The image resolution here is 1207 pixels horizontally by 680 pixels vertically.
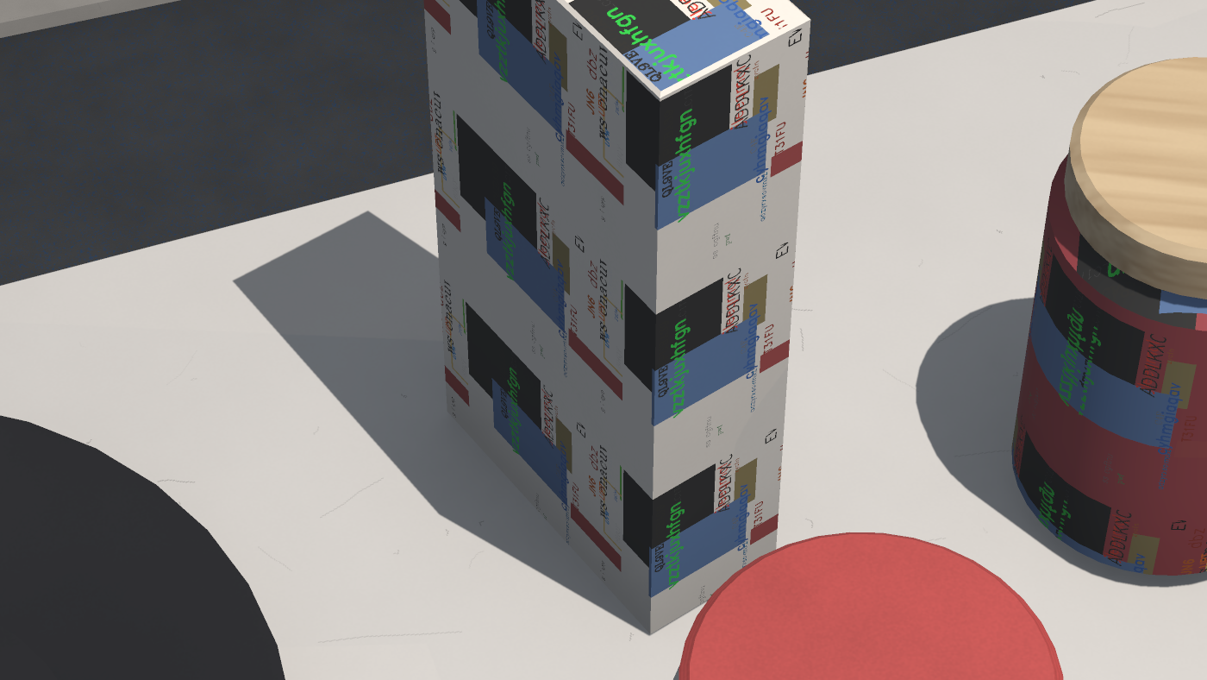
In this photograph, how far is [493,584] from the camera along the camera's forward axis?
760 millimetres

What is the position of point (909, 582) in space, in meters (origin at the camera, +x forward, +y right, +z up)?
(0.633, 0.060, -0.047)

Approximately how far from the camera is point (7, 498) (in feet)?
2.50

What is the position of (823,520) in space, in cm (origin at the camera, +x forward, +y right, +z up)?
(77.2, 5.2, -4.3)

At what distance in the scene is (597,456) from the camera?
0.73 metres

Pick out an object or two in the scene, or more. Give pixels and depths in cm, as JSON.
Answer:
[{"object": "box", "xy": [623, 270], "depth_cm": 66.9}]

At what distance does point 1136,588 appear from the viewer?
2.491 ft

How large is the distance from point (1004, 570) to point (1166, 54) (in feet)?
0.60

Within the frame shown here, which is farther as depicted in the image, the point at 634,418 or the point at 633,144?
the point at 634,418

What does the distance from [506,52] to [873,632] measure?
0.14 metres

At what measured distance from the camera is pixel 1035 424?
2.454 ft

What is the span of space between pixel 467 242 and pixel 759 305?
0.258ft

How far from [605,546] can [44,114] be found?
4.744 feet

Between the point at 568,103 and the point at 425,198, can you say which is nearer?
the point at 568,103

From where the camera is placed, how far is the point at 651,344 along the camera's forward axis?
675 mm

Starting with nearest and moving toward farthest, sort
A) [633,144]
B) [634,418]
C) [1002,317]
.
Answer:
[633,144] < [634,418] < [1002,317]

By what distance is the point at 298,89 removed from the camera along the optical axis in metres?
2.15

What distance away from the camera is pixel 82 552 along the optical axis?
2.466ft
